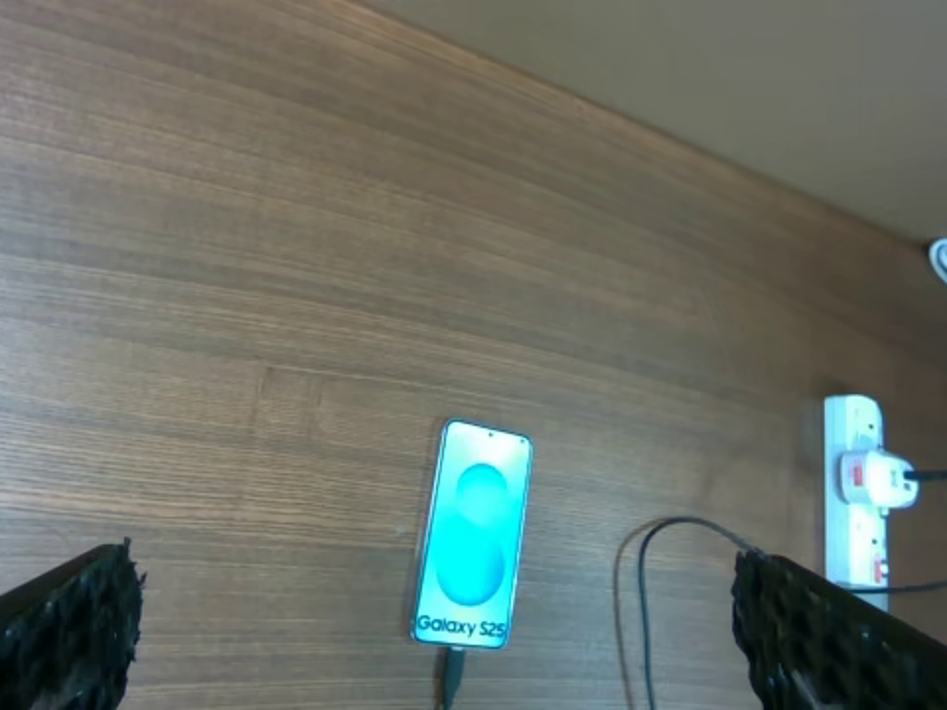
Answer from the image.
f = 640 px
Query: For an arm entering from the right edge of the camera's view, which of the socket or the slim blue-screened smartphone is first in line?
[1] the slim blue-screened smartphone [2] the socket
Result: 2
Query: Facing the camera, which way do I nudge the slim blue-screened smartphone so it gets nearer the socket, my left or right?
[1] right [2] left
Result: 2
